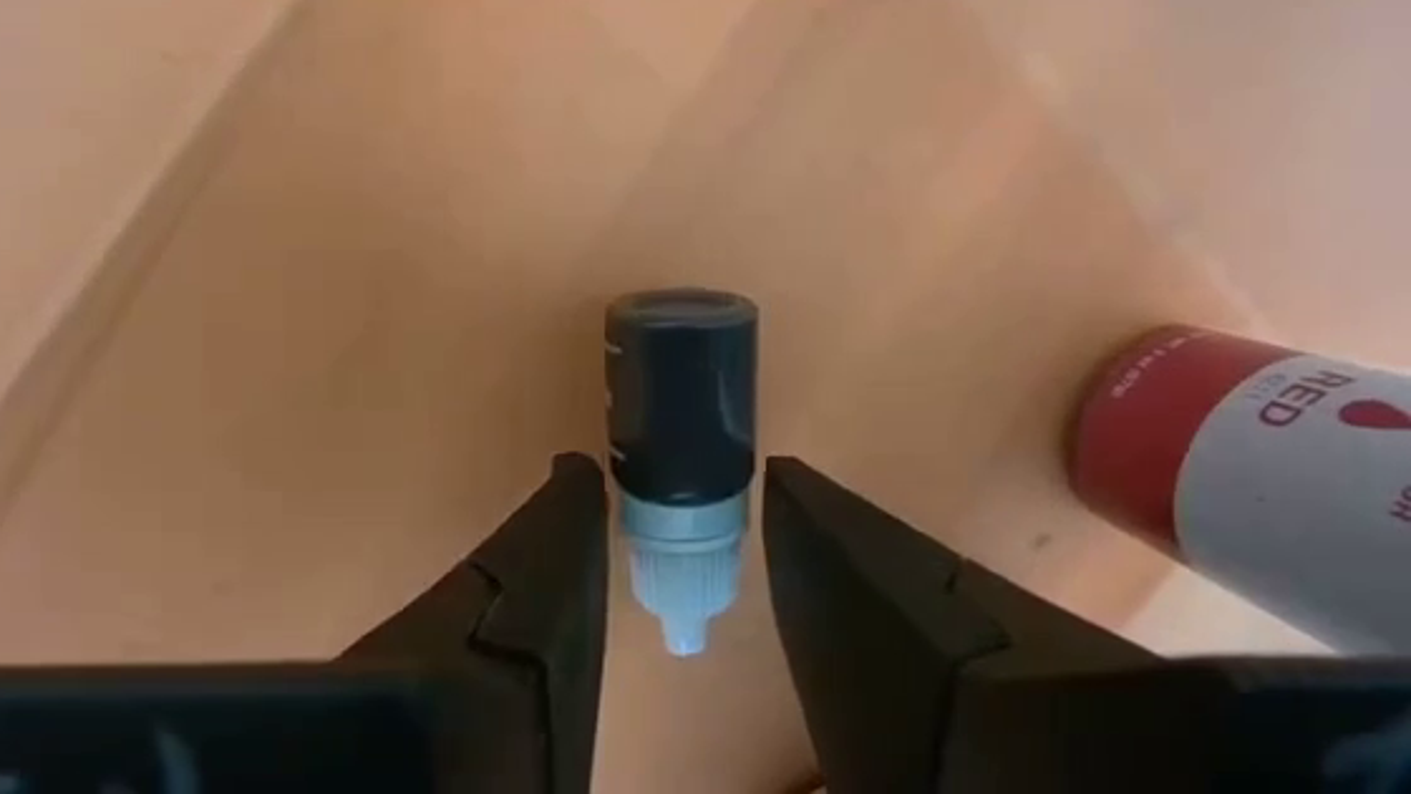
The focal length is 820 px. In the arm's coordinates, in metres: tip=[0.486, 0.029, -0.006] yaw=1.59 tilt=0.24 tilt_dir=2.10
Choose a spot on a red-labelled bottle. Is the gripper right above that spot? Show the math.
Red-labelled bottle: pixel (1261, 465)
Going straight down, the gripper lands at: (688, 486)
Error right in the picture ≈ 0.070 m
Error up in the picture ≈ 0.006 m
Picture right, in the arm's axes = (cos(yaw), sin(yaw)) = (cos(1.59), sin(1.59)) = (-0.019, 1.000)
Picture up, in the arm's axes = (-sin(yaw), cos(yaw)) = (-1.000, -0.019)
Move = error right × picture right + error up × picture up = 0.070 × (-0.019, 1.000) + 0.006 × (-1.000, -0.019) = (-0.007, 0.070) m
Target = tip + move = (0.486, 0.029) + (-0.007, 0.070) = (0.479, 0.099) m
Length of the move = √((-0.007)² + 0.070²) = 0.070 m
Lined up (within 0.02 m)? 0.070 ≥ 0.02, so no
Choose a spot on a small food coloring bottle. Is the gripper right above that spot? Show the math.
Small food coloring bottle: pixel (681, 472)
Going straight down, the gripper lands at: (688, 486)
Error right in the picture ≈ -0.004 m
Error up in the picture ≈ 0.007 m
Picture right, in the arm's axes = (cos(yaw), sin(yaw)) = (cos(1.59), sin(1.59)) = (-0.019, 1.000)
Picture up, in the arm's axes = (-sin(yaw), cos(yaw)) = (-1.000, -0.019)
Move = error right × picture right + error up × picture up = -0.004 × (-0.019, 1.000) + 0.007 × (-1.000, -0.019) = (-0.007, -0.004) m
Target = tip + move = (0.486, 0.029) + (-0.007, -0.004) = (0.479, 0.025) m
Length of the move = √((-0.007)² + (-0.004)²) = 0.008 m
Lined up (within 0.02 m)? 0.008 < 0.02, so yes
